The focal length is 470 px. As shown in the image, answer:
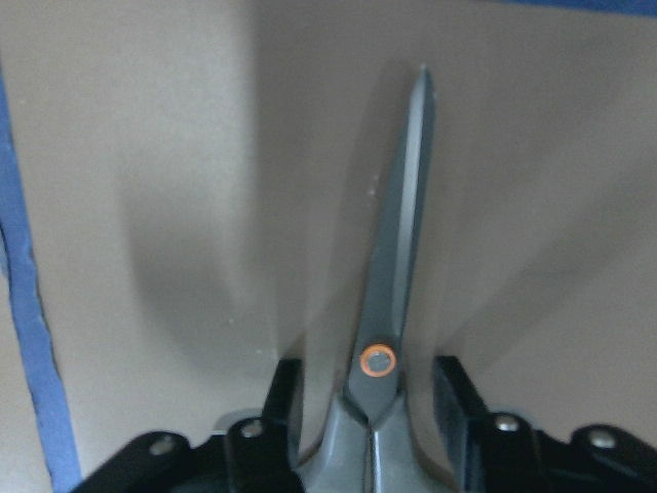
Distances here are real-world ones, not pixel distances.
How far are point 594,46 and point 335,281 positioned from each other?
0.305 feet

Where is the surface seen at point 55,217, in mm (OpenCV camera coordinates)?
(-77, -8, 132)

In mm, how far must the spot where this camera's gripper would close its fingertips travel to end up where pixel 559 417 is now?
69

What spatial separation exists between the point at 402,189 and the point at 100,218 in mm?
84

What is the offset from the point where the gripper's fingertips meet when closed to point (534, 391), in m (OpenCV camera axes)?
(0.057, -0.008, 0.003)

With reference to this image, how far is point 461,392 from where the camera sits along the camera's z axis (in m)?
0.134

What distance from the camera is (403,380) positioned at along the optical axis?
153 millimetres

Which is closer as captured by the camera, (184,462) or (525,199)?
(184,462)

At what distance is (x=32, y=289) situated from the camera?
13.9 cm

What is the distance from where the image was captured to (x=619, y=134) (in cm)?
13.1

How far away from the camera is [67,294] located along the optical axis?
141 millimetres

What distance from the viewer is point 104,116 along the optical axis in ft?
0.401

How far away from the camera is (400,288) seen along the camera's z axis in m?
0.136

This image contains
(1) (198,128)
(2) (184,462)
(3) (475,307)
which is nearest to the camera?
(2) (184,462)

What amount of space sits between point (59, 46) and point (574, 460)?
15.6 cm

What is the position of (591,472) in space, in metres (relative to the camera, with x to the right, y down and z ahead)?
(0.056, 0.049, 0.102)

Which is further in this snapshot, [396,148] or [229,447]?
[396,148]

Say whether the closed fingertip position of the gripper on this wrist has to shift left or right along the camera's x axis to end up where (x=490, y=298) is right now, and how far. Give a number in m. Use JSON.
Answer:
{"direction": "right", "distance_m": 0.037}

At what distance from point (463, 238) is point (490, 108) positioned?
37 millimetres

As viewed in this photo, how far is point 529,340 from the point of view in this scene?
0.155 m

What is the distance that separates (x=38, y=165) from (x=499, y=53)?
124 millimetres

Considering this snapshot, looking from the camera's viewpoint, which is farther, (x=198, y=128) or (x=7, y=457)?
(x=7, y=457)

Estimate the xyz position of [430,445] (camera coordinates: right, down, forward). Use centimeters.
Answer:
(3.4, 7.0, 16.5)

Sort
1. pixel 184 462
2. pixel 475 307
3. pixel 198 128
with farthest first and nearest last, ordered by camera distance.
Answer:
pixel 475 307 > pixel 198 128 > pixel 184 462

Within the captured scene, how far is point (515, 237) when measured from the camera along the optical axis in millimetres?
141

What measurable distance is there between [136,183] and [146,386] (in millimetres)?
68
